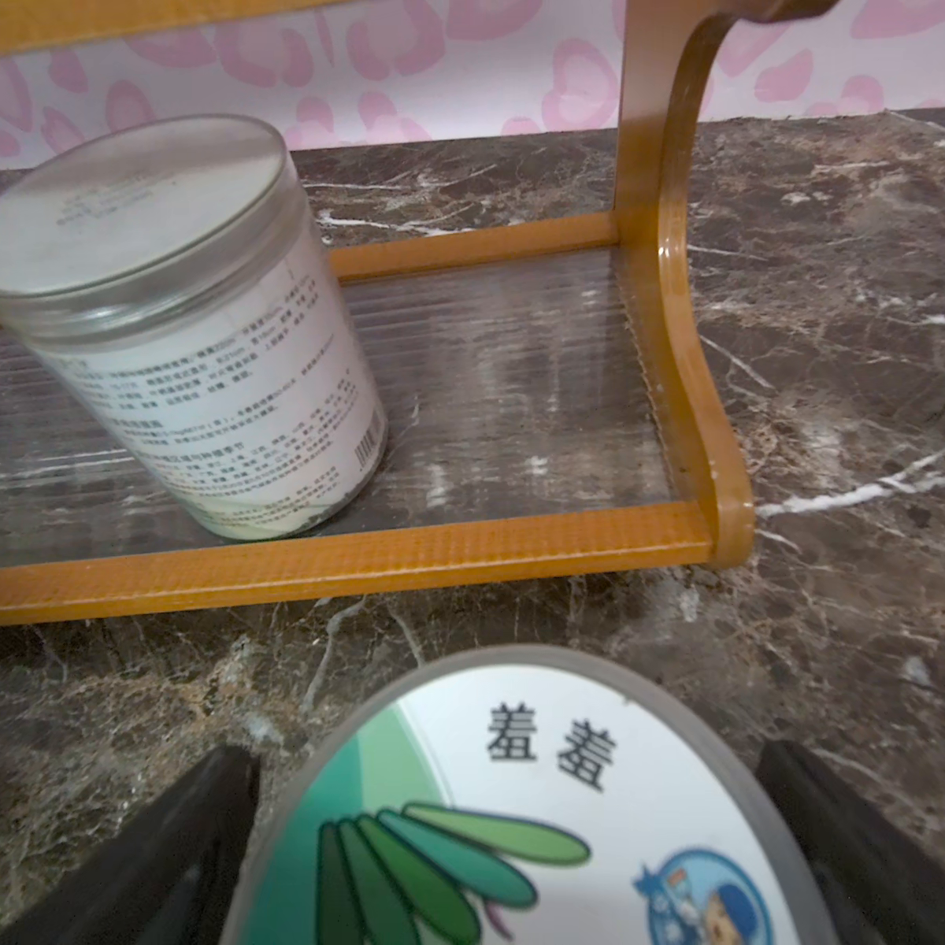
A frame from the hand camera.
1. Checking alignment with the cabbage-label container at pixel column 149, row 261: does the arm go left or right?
Left, no doubt.
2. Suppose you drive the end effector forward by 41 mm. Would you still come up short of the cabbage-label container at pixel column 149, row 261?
Yes
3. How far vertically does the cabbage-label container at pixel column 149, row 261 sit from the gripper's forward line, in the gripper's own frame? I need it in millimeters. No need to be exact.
74 mm up relative to the gripper axis.
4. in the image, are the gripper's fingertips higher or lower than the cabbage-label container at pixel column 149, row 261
In the image, the gripper's fingertips appear lower than the cabbage-label container at pixel column 149, row 261.
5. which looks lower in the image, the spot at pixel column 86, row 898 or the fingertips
The spot at pixel column 86, row 898 is lower in the image.
